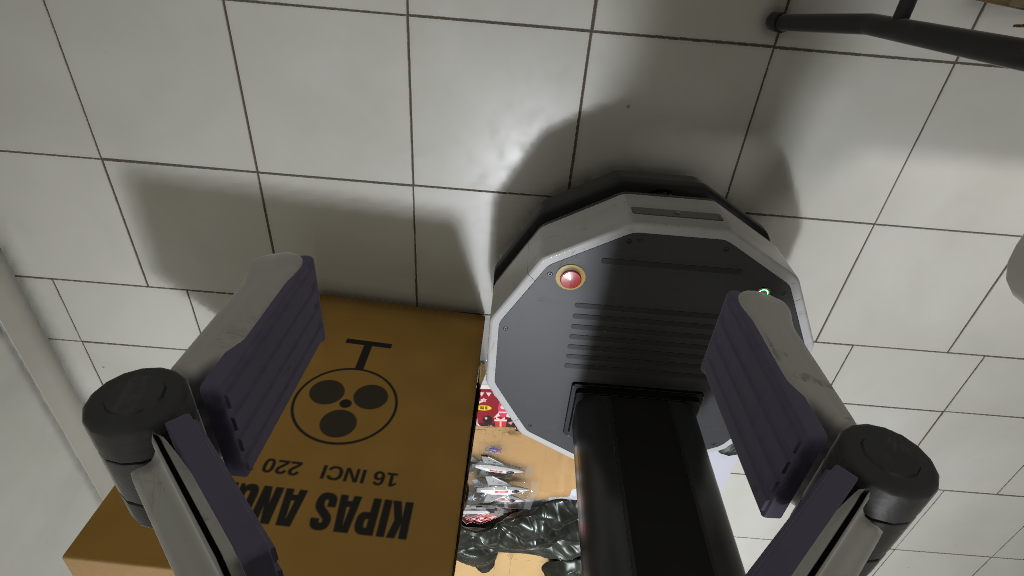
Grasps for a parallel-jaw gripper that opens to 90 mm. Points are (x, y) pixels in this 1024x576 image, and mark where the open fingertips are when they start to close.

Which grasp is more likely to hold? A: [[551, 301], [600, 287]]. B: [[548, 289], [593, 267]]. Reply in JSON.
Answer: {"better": "B", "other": "misses"}

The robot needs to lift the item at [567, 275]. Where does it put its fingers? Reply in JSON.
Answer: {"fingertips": [[553, 279], [589, 276]]}

